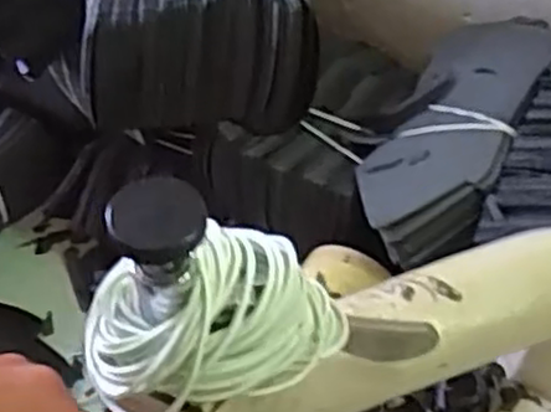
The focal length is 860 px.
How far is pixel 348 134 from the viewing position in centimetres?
51.2

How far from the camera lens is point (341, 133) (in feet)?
1.688

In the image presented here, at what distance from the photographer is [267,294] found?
23.0 cm

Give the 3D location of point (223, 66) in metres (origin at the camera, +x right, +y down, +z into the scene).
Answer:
(-0.029, -0.078, 0.496)

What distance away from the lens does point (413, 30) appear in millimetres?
568

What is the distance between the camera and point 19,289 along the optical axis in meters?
0.630

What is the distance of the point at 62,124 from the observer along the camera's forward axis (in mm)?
634

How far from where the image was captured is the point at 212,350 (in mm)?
223

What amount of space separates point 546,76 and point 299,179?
13.9 centimetres

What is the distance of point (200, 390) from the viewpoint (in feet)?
0.740

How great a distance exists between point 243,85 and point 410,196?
12.3 centimetres

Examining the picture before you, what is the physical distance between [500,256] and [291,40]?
214mm

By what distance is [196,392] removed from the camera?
22.6cm

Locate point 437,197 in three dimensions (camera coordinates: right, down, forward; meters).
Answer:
(0.081, -0.004, 0.435)

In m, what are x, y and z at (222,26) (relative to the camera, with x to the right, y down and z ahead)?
(-0.029, -0.098, 0.487)
